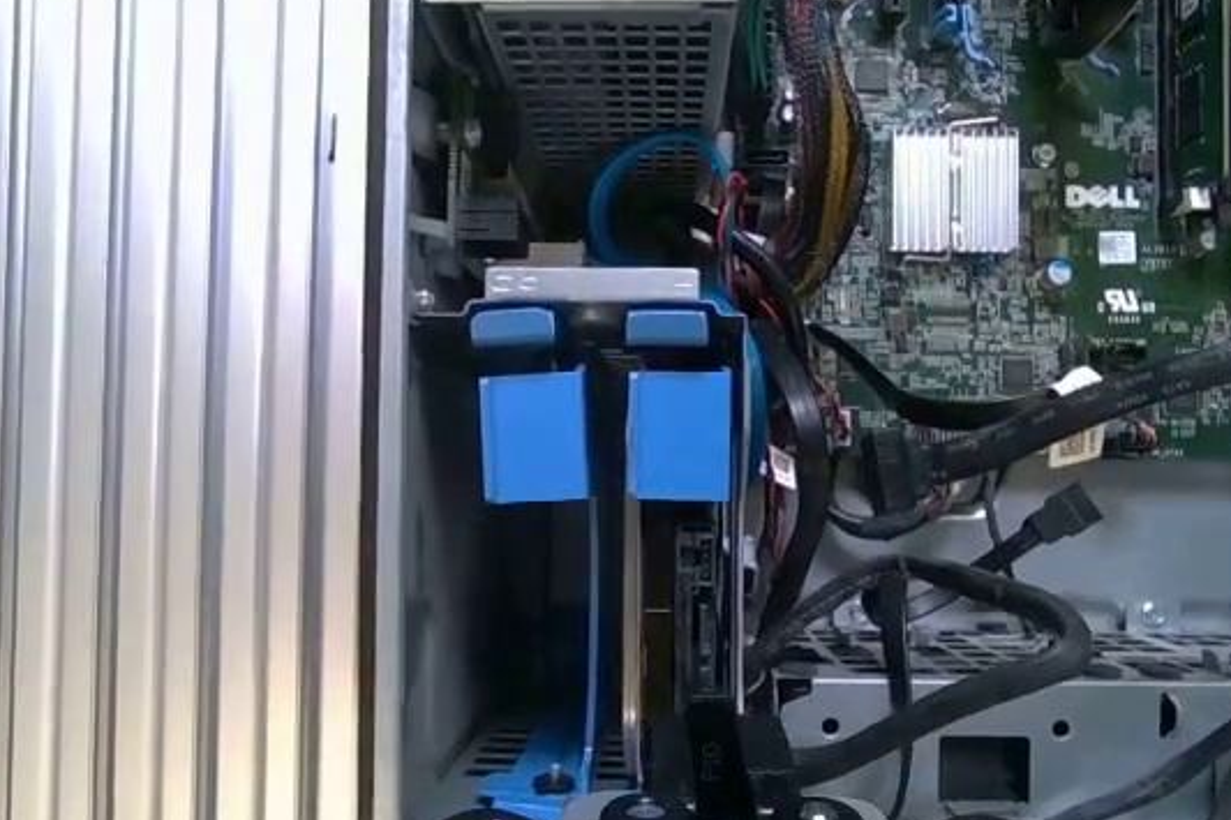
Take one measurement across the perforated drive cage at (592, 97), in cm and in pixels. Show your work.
Physical size: about 4.9 cm
Endpoints: (519, 98), (722, 96)
Apparent size = sqrt((722 - 519)^2 + (98 - 96)^2) = 203 px
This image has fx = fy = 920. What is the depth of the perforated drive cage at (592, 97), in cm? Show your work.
Distance = focal length * physical size / apparent size = 920 * 4.9 / 203 = 22.2 cm
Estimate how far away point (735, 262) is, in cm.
24.1
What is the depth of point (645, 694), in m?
0.192
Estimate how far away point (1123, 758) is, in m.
0.237
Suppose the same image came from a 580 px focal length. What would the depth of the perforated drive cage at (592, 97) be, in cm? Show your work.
Distance = focal length * physical size / apparent size = 580 * 4.9 / 203 = 14.0 cm
